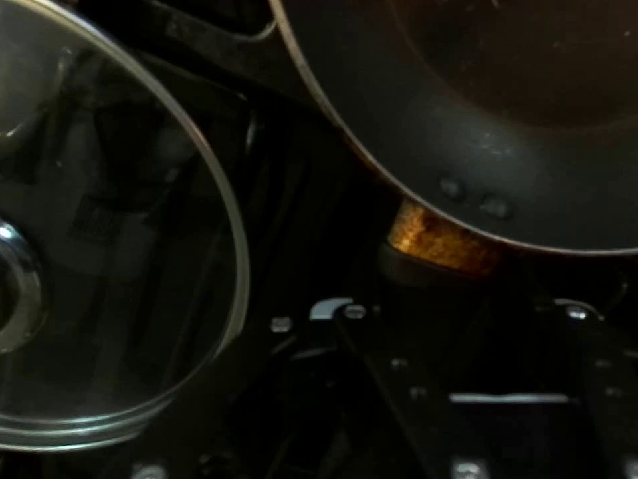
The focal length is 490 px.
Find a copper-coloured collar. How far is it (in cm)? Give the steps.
Pixel: (442, 240)
Edges: (395, 221), (490, 271)
Span in the image = √((490 − 395)² + (271 − 221)²) = 107 px
Physical span ≈ 3.2 cm
Depth = focal length × physical span / span in the image = 490 × 3.2 / 107 = 14.7 cm
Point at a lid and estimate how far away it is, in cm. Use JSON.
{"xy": [136, 267], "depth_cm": 19.5}
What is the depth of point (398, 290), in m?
0.150
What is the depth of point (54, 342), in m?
0.208
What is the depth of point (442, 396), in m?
0.089
